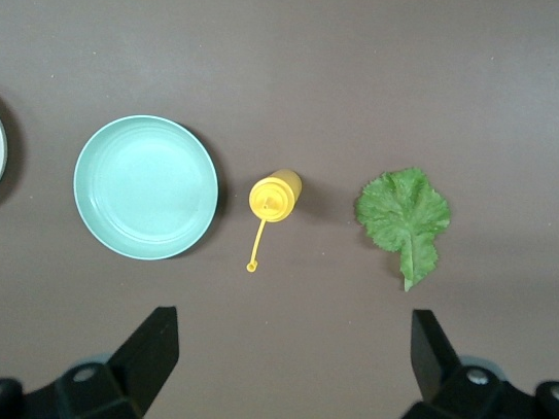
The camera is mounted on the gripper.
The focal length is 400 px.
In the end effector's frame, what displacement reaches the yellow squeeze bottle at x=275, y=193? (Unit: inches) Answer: left by 1.5, up by 0.4, forward by 9.7
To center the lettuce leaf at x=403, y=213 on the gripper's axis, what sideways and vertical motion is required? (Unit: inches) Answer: right by 4.8, down by 1.6
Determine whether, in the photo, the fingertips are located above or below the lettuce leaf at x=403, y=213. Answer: below
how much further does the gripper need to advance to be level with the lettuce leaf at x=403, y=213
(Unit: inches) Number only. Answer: 15.1
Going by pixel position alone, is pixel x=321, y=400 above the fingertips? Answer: no
